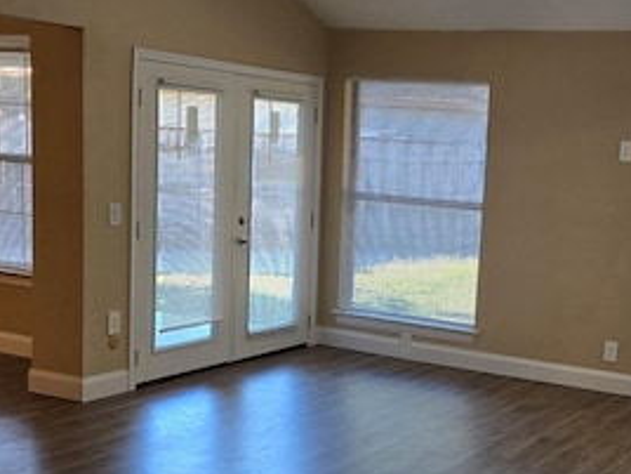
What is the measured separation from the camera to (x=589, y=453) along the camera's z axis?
4891 mm

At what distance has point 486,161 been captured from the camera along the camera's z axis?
21.6 feet

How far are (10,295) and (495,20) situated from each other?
384 cm

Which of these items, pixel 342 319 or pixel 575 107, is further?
pixel 342 319

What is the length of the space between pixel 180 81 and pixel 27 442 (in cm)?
234

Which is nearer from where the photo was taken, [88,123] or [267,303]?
[88,123]

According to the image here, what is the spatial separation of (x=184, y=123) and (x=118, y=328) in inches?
52.6

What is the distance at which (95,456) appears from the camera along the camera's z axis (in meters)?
4.81

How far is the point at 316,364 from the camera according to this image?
22.4 ft

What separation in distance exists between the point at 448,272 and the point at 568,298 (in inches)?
37.7

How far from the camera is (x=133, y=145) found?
584cm

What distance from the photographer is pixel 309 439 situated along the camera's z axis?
200 inches

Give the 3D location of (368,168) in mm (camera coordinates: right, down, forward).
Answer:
(411, -510, 7174)

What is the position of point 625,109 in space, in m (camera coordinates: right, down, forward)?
(2.00, -0.83, 5.95)

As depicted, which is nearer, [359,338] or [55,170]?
[55,170]

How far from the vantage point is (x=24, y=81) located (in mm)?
6821

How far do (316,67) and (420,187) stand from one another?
1.18 meters

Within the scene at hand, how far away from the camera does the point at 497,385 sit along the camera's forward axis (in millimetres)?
6329

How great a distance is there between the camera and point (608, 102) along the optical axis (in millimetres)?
6017

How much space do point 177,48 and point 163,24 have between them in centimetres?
17

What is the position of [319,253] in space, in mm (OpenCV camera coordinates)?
(44, 131, 7428)
